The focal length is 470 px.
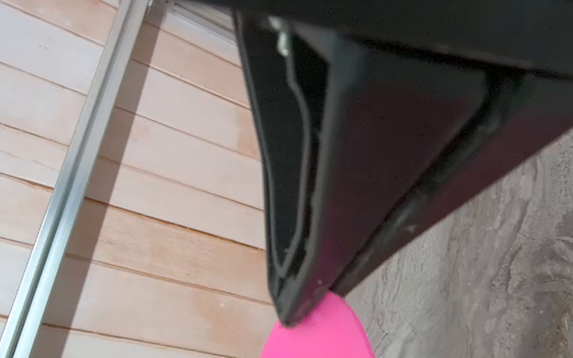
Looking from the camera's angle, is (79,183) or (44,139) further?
(44,139)

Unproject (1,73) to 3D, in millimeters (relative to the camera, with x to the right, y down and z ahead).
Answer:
(-329, -113, 592)

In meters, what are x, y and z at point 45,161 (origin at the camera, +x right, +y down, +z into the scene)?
(-0.280, -0.017, 0.588)

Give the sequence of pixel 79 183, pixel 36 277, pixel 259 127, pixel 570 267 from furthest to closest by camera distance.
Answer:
pixel 79 183, pixel 36 277, pixel 570 267, pixel 259 127

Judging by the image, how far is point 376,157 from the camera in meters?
0.066

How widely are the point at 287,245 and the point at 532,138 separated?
5.9 centimetres

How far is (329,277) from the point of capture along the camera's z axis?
9.4 centimetres

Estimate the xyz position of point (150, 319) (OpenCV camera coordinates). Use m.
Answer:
(-0.162, 0.162, 0.586)

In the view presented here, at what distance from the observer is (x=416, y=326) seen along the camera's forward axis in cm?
49.9

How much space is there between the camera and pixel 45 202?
57.7 cm

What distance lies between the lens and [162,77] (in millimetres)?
669

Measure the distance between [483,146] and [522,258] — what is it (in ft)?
1.256

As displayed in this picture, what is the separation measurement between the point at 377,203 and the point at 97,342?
1.849 feet

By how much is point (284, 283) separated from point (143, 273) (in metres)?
0.524

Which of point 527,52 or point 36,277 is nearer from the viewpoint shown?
point 527,52

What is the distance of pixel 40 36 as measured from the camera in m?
0.619

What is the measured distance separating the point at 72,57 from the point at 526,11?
2.151 ft

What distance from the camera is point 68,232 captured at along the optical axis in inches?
20.88

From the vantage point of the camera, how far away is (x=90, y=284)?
22.57 inches

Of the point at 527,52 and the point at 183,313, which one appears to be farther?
the point at 183,313

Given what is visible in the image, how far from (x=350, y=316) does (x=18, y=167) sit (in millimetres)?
582

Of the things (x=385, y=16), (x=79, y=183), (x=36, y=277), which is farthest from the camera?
(x=79, y=183)

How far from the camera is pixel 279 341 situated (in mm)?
120
